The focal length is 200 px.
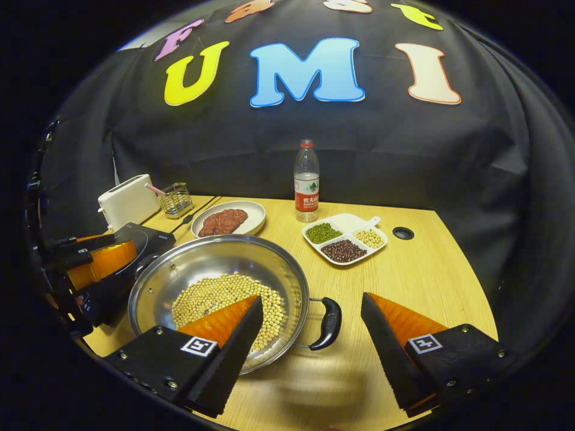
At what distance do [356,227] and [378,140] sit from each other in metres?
0.277

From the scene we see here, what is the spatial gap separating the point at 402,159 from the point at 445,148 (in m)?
0.142

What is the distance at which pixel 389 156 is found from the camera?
1.463ft

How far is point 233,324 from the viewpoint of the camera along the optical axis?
0.096 metres

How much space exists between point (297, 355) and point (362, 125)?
1.881 ft

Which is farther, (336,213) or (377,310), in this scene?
(336,213)

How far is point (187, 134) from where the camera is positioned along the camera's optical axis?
589 millimetres

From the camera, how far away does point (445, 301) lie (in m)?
0.204

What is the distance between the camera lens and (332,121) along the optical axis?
45.6cm

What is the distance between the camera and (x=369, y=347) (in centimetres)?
17.5

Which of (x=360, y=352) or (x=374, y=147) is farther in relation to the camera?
(x=374, y=147)

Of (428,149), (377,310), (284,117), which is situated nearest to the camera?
(377,310)

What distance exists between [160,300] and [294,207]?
0.445 metres

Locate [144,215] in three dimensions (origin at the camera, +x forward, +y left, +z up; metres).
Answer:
(0.543, 0.514, 0.005)

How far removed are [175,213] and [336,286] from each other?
535 millimetres

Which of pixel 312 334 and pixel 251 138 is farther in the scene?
pixel 251 138

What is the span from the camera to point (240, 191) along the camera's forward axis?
0.659m

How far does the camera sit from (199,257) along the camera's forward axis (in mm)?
316

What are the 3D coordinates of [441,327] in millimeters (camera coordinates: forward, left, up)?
(62, -83, -71)

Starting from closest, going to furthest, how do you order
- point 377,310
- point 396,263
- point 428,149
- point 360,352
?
point 377,310 → point 360,352 → point 396,263 → point 428,149

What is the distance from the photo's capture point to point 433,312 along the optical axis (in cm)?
19.5

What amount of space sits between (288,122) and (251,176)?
0.755ft

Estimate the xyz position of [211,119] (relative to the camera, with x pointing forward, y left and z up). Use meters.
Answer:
(0.542, 0.267, 0.368)
